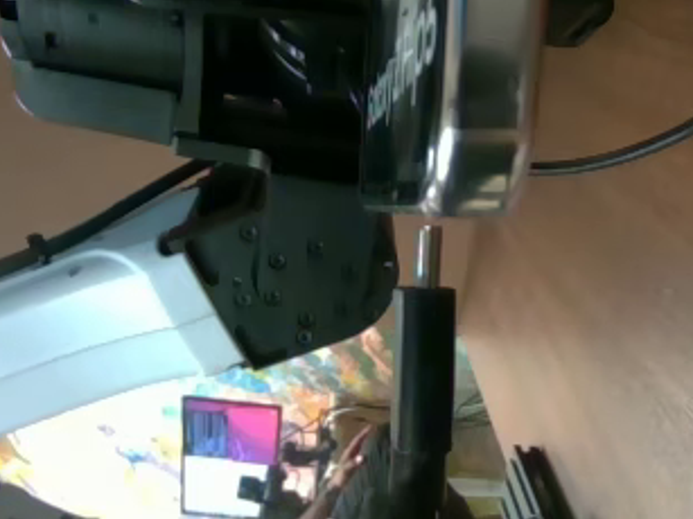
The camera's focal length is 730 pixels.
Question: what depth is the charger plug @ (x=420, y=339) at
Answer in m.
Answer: 0.091m

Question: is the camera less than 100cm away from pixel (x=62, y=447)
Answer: no

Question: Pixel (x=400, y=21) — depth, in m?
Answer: 0.077m

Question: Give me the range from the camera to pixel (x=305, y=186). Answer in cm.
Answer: 23.1cm

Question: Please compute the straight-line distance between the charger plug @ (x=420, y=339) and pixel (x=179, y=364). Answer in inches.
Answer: 7.6in

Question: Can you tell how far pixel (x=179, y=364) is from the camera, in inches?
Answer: 10.6in

